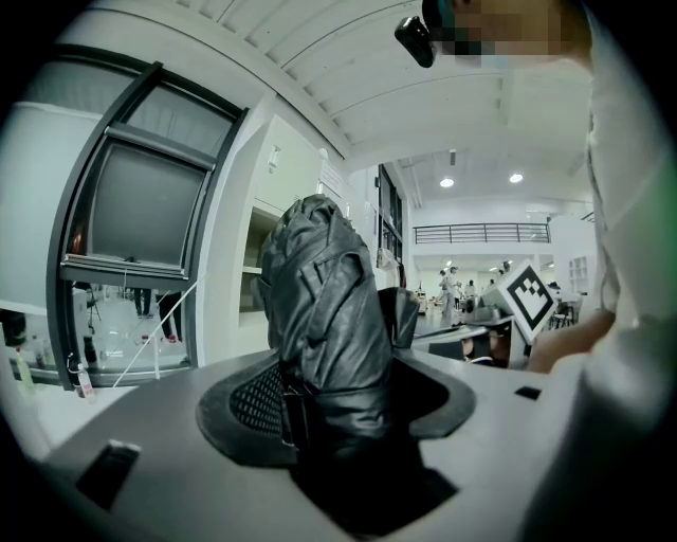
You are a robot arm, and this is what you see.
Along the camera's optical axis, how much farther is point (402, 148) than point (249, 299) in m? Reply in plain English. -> Close to 0.60 m.
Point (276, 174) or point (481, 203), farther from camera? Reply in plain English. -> Point (481, 203), I'd say.
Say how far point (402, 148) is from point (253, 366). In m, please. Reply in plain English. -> It's about 2.16 m.
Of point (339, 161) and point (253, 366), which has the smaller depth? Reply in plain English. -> Point (253, 366).
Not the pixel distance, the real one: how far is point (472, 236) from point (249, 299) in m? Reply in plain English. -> Around 7.00 m, point to point.
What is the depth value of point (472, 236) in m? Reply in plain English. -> Depth: 4.89 m.
